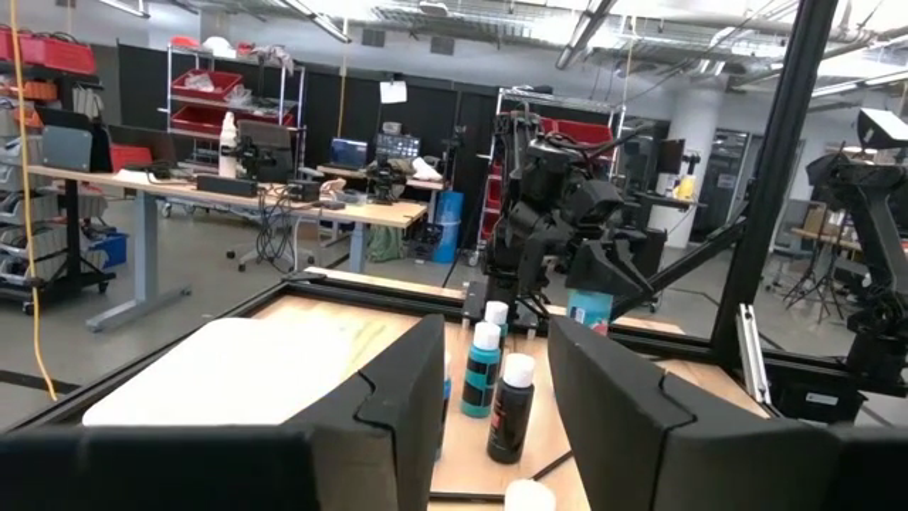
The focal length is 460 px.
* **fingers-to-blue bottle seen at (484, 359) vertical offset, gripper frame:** down by 8.1 inches
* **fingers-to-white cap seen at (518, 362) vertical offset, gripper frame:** down by 6.8 inches
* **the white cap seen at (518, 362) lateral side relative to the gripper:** right
